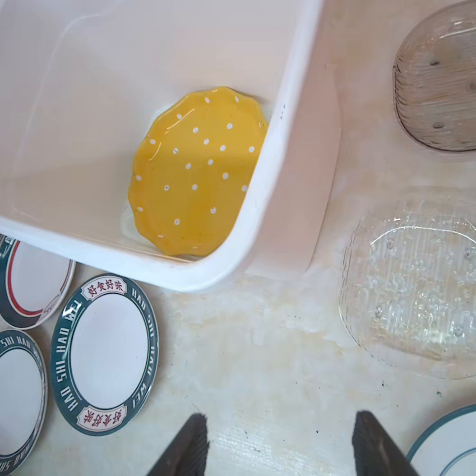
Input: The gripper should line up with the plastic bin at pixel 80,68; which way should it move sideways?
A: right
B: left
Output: B
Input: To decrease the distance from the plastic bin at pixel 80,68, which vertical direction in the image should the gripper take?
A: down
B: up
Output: B
